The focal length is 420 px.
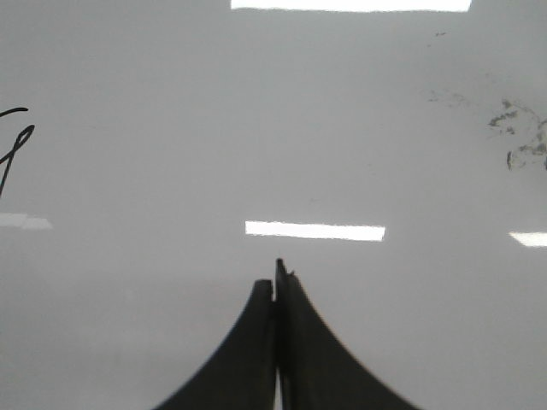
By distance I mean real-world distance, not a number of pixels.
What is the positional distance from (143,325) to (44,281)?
0.086 meters

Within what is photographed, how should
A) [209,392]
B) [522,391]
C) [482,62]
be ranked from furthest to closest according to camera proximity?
[482,62] → [522,391] → [209,392]

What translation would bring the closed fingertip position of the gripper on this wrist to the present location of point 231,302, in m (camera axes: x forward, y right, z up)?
(0.215, -0.034, -0.053)

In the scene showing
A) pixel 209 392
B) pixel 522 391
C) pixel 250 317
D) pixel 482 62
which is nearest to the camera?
pixel 209 392

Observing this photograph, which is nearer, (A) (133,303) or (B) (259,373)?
(B) (259,373)

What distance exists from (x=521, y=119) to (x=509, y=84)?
0.031 m

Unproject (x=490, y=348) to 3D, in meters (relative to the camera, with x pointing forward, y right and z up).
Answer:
(0.325, 0.168, -0.117)

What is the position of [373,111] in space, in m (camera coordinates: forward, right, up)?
(0.350, 0.085, 0.070)

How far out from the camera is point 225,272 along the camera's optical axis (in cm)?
33.4

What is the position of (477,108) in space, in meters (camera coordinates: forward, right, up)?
(0.350, 0.170, 0.072)

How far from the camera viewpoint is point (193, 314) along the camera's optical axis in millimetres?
330

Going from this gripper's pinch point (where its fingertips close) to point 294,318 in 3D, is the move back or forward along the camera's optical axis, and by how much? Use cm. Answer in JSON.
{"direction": "back", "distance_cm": 2.7}

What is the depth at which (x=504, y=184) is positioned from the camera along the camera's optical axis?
0.341 m

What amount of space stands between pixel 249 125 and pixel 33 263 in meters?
0.204

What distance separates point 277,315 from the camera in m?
0.092

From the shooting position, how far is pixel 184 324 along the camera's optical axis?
0.329m

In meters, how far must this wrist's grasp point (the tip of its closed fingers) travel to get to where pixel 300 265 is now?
0.221

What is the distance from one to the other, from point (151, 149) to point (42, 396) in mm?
207

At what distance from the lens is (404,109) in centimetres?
35.0

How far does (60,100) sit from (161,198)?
120mm

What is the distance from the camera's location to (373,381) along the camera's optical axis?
0.224 ft

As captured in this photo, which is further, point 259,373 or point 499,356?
point 499,356

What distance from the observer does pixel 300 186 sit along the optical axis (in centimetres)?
34.2

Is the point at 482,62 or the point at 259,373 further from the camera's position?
the point at 482,62

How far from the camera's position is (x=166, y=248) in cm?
33.7

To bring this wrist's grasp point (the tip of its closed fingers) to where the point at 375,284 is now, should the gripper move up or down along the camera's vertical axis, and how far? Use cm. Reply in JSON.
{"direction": "down", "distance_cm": 3.8}

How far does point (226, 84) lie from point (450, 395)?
0.302 meters
